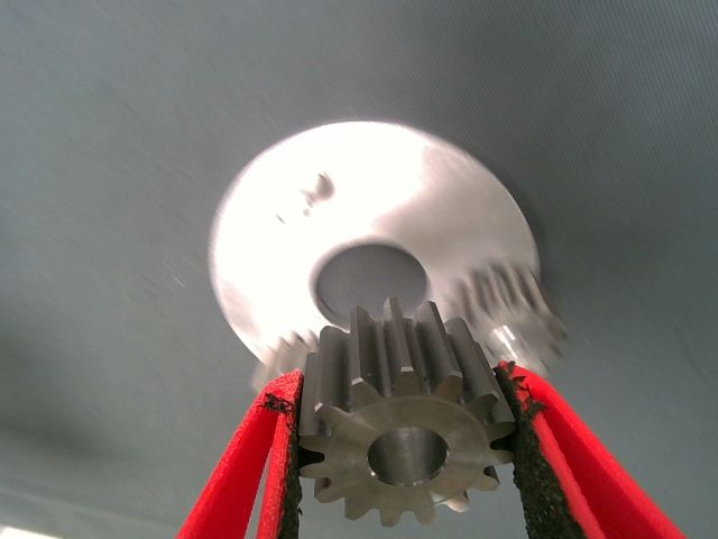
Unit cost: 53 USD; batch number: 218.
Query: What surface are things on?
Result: They are on a plain grey surface.
Query: Is the plate at 370,202 less than 400 mm from the camera? Answer yes or no.
Result: yes
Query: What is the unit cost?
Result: The unit cost is 53 USD.
Query: Checking: how far is point 443,371 from my camera right now? I need it in mm.
Result: 76 mm
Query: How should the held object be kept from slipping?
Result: Grip it firmly on both sides
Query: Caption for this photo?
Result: Gripper holding a gear above a metal plate
